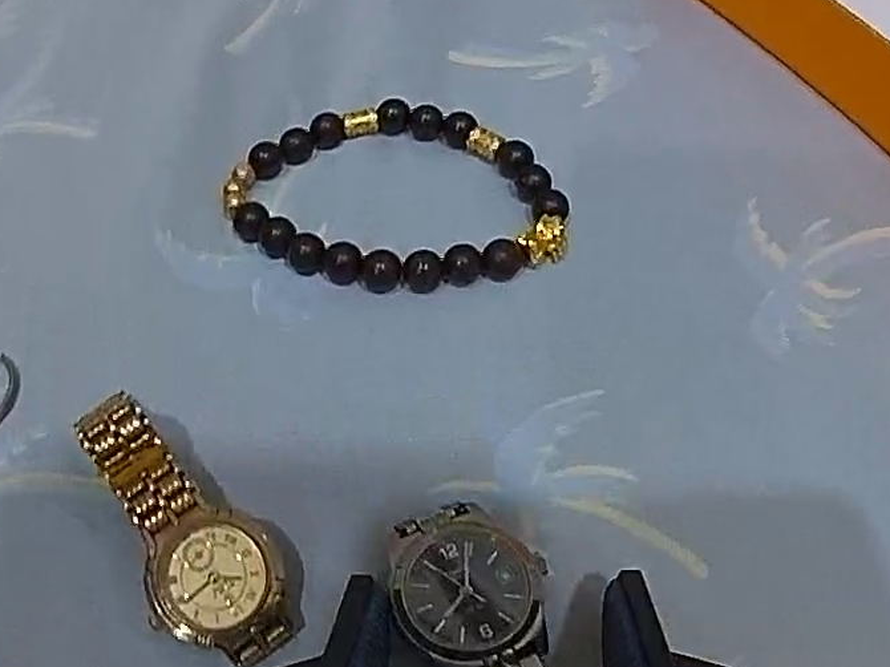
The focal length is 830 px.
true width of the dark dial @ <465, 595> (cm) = 2
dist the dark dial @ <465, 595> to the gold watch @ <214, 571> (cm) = 4
